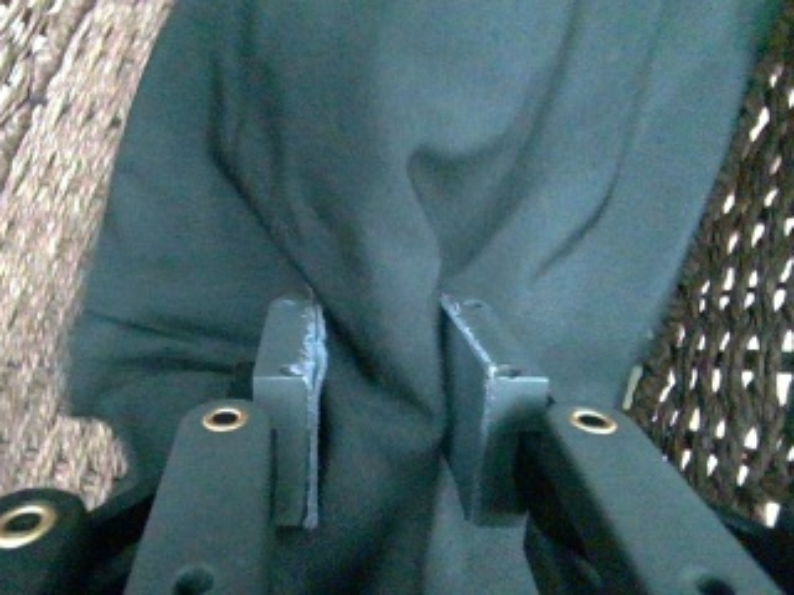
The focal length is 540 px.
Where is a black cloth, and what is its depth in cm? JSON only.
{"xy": [562, 107], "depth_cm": 13.1}
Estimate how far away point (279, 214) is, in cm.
11.9
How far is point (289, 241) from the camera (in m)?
0.118
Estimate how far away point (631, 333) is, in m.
0.144
